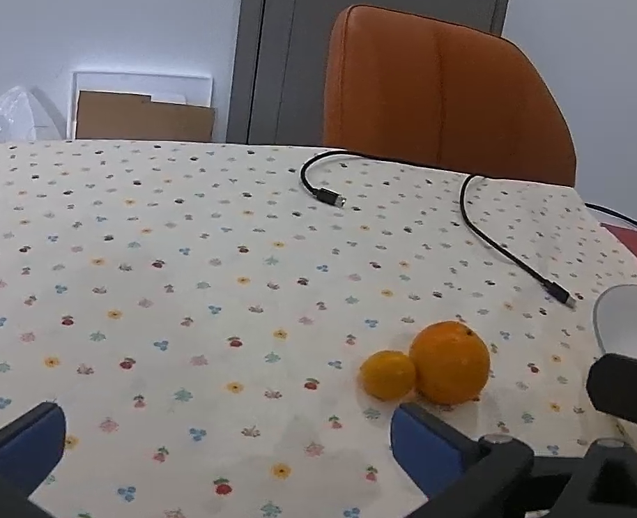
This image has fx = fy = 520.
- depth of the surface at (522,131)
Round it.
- It's about 74 cm away.
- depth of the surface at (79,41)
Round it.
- It's about 143 cm away.
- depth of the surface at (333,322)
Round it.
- It's about 29 cm away.
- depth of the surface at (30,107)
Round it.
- It's about 134 cm away.
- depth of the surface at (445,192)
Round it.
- It's about 50 cm away.
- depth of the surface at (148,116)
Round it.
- It's about 153 cm away.
